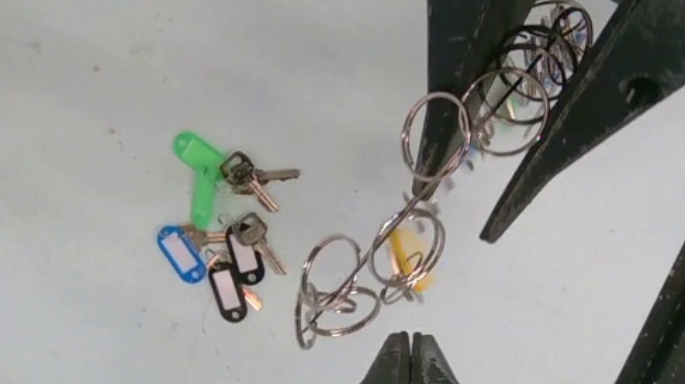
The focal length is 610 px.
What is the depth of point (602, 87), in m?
0.131
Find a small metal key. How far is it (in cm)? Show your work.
Location: (249, 227)
Endpoints: (238, 218), (278, 258)
Size in the image = √((278 - 238)² + (258 - 218)²) = 57 px
Physical size ≈ 4.3 cm
Distance = focal length × physical size / size in the image = 610 × 4.3 / 57 = 46.0 cm
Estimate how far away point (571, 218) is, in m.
0.446
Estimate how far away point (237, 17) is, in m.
0.444
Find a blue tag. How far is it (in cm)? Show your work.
Location: (175, 246)
Endpoints: (164, 228), (200, 282)
Size in the image = √((200 - 164)² + (282 - 228)²) = 65 px
Physical size ≈ 4.9 cm
Distance = focal length × physical size / size in the image = 610 × 4.9 / 65 = 46.0 cm
